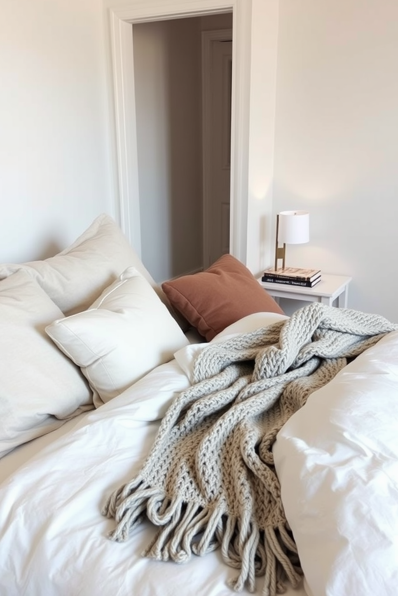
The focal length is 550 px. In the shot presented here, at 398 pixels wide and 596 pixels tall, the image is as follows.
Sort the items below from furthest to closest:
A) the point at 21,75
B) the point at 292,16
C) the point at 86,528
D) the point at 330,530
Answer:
the point at 292,16, the point at 21,75, the point at 86,528, the point at 330,530

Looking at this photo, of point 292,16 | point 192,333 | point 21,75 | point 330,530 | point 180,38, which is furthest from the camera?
point 180,38

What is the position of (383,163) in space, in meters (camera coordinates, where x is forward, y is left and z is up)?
(2.91, -0.99, 0.72)

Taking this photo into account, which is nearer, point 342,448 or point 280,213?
point 342,448

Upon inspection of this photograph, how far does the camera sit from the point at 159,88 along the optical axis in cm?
399

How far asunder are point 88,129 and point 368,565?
273cm

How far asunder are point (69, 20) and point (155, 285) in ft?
5.14

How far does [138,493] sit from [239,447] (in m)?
0.23

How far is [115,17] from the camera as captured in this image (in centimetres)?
301

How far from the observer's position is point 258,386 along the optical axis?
1.39m

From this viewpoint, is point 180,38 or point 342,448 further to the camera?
point 180,38

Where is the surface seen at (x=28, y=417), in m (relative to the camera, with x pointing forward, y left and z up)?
(1.38, 0.43, -0.30)

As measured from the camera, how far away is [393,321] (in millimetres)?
3098

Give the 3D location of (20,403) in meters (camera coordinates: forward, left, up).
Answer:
(1.37, 0.45, -0.26)

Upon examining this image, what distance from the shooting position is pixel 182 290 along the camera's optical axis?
6.57ft

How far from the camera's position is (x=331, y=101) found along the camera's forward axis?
9.71 ft

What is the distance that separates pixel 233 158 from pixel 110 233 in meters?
1.07

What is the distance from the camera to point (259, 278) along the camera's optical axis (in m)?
3.17

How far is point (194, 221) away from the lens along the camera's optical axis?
186 inches

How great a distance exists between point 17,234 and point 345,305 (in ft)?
5.94

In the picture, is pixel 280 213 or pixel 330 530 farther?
pixel 280 213

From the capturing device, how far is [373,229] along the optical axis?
9.92 feet

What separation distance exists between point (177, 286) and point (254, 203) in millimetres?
1206
